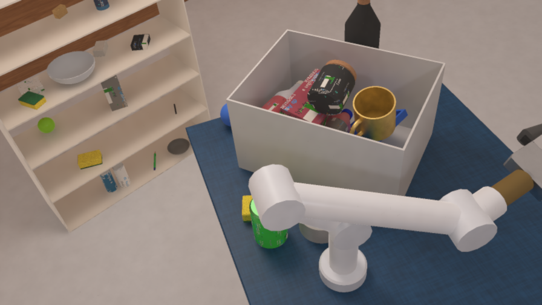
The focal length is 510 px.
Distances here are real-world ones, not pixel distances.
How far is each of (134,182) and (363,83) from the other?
1555 millimetres

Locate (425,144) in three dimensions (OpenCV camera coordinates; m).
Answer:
(0.378, -0.020, 1.238)

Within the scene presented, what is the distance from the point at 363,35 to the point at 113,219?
62.94 inches

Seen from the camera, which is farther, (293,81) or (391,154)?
(293,81)

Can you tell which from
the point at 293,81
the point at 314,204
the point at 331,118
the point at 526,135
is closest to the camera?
the point at 314,204

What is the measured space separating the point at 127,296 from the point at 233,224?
3.713 ft

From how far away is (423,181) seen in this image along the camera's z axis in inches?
46.85

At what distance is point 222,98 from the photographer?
2.919 meters

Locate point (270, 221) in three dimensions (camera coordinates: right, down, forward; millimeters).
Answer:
(0, 108, 791)

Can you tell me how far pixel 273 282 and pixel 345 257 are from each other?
6.89 inches

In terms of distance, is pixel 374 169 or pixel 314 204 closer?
pixel 314 204

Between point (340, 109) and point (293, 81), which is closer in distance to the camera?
point (340, 109)

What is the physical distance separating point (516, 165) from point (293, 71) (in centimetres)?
64.5

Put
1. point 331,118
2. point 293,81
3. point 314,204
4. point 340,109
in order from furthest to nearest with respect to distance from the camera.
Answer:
point 293,81 → point 331,118 → point 340,109 → point 314,204

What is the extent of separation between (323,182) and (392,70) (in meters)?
0.323

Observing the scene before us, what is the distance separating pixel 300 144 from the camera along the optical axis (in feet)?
3.598

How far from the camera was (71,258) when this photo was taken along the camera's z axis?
222.6 centimetres

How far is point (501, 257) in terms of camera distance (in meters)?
1.033

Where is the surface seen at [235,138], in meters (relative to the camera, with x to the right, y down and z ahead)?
(-0.084, -0.032, 1.197)

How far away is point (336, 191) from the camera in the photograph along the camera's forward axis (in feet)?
2.680

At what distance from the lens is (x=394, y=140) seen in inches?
50.72

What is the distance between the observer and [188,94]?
8.579 ft

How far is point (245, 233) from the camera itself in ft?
3.703
